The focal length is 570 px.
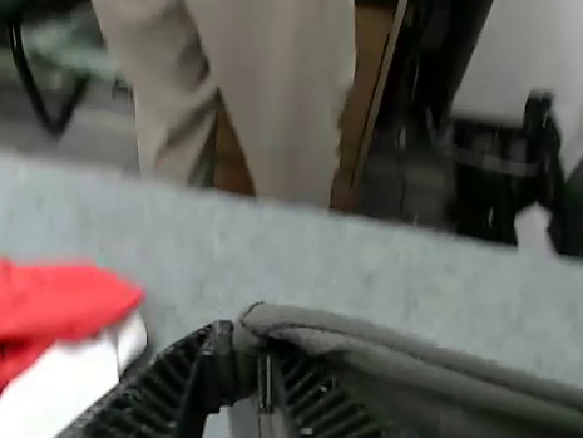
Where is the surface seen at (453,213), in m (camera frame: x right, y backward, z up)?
(0.418, -1.506, 0.012)

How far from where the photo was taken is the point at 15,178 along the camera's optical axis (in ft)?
2.028

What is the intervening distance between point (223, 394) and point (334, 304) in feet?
1.318

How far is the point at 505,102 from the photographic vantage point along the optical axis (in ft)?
4.981

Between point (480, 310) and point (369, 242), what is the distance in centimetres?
12.0

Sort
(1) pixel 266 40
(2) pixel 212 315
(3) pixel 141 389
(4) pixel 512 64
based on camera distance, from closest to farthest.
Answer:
1. (3) pixel 141 389
2. (2) pixel 212 315
3. (1) pixel 266 40
4. (4) pixel 512 64

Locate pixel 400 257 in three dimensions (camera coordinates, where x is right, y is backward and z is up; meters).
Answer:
(0.105, -0.556, -0.038)

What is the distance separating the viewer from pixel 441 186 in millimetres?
1613

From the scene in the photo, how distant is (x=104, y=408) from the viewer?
0.096 meters

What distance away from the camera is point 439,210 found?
154.8cm

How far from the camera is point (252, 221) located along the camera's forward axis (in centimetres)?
58.5

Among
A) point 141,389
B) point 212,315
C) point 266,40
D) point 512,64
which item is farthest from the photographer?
point 512,64

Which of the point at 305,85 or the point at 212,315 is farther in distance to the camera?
the point at 305,85

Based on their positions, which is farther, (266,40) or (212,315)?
(266,40)

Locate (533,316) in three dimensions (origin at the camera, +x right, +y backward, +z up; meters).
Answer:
(0.212, -0.511, -0.086)

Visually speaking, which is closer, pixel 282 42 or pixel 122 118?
pixel 282 42

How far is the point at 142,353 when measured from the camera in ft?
1.555

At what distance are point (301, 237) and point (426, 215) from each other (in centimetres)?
102.6

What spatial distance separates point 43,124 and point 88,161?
0.196m

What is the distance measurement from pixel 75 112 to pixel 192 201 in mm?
1353

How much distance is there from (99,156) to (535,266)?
1371 mm

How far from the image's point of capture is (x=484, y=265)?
552 millimetres

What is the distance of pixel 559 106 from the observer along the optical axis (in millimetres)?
1341
